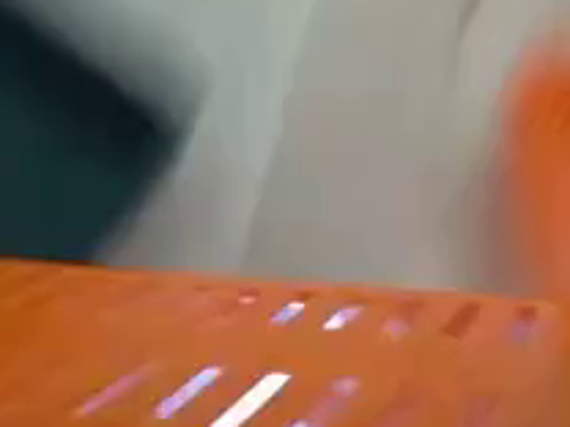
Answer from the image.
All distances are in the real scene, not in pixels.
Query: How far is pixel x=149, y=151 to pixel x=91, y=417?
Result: 7.7 inches
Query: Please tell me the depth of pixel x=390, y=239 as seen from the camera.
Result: 10.6 inches
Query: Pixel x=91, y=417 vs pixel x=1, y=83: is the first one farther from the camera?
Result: No
